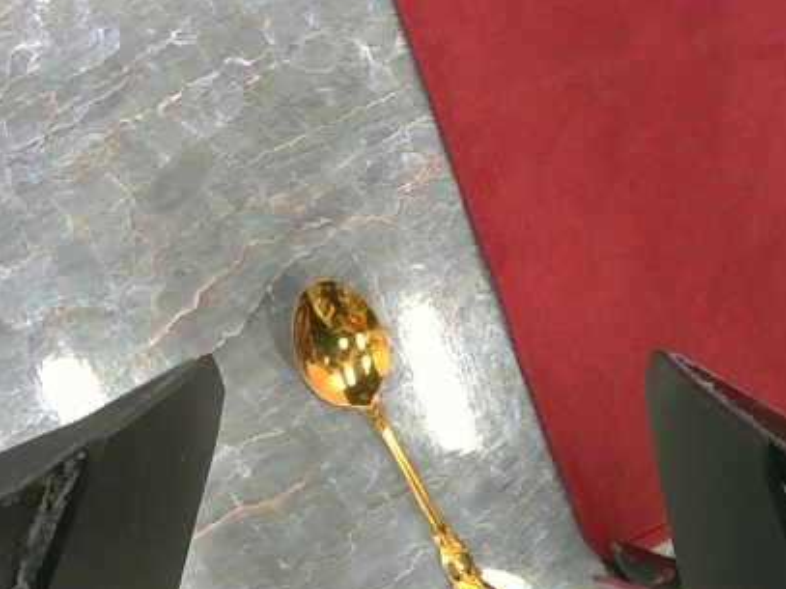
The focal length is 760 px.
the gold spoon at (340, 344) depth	32.6 centimeters
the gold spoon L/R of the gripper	Left
